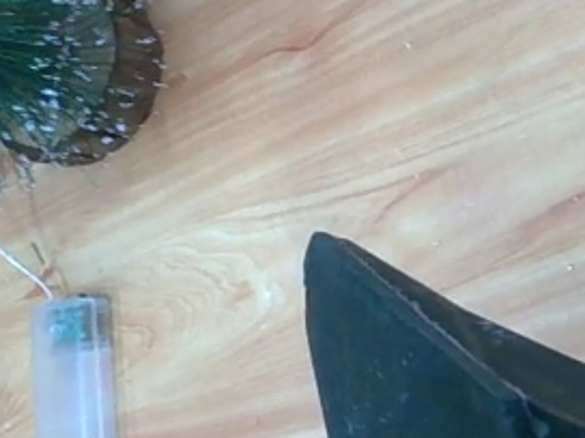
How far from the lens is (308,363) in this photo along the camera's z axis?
1.064 feet

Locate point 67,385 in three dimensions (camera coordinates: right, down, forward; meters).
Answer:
(-0.090, 0.067, 0.367)

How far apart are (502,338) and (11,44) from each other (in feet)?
0.77

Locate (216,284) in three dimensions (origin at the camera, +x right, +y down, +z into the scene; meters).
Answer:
(-0.030, 0.024, 0.349)

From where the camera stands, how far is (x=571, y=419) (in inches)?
3.24

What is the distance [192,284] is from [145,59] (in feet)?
0.30

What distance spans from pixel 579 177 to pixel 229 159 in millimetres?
123

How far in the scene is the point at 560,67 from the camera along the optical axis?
286 millimetres

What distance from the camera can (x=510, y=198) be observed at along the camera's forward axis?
29.2cm

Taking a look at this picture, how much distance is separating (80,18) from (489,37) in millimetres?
140

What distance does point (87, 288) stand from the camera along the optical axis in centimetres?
38.9

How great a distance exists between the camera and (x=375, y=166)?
1.040 ft

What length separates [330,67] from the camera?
0.33 metres

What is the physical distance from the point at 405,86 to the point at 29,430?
0.22 metres

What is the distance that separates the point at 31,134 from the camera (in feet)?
1.05

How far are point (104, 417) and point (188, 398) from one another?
40 millimetres

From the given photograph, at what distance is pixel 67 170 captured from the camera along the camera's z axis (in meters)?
0.40

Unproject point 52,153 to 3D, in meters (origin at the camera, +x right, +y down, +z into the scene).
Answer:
(-0.094, -0.025, 0.353)
